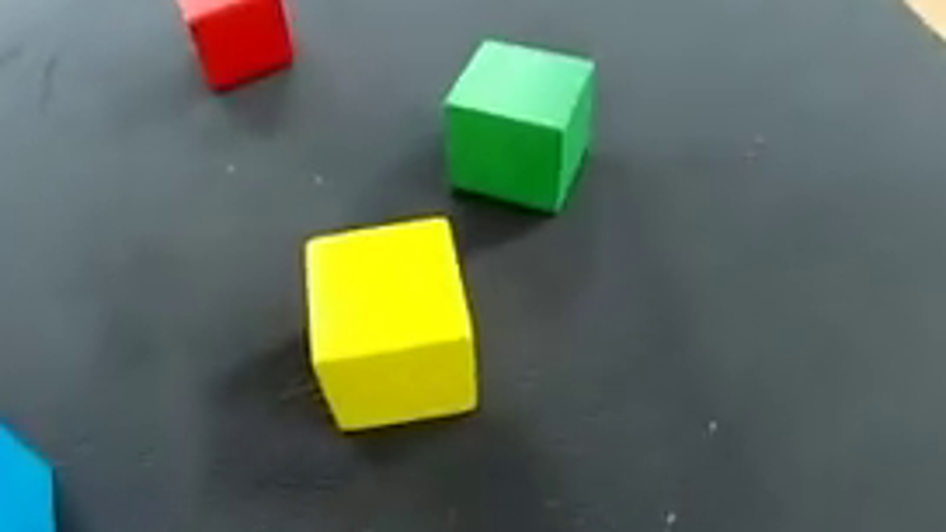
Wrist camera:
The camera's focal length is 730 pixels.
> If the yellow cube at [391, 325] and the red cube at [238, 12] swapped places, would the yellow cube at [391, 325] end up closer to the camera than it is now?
No.
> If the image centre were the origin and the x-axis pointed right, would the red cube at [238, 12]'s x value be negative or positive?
Negative.
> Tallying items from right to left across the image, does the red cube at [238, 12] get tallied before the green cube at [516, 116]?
No.
